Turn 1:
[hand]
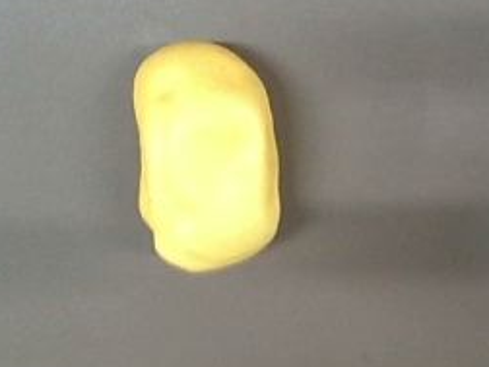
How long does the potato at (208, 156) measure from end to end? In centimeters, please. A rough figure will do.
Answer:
9
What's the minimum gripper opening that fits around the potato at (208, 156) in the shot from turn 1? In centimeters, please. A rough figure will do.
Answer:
5
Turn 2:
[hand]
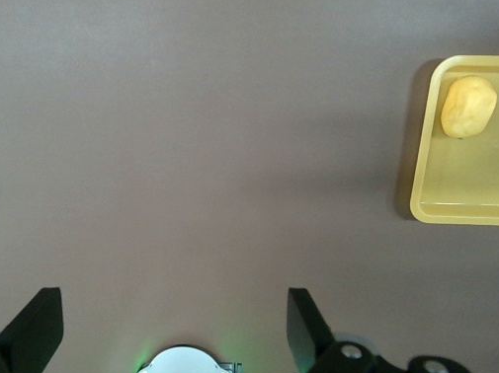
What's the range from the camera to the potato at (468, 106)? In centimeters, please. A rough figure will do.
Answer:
55
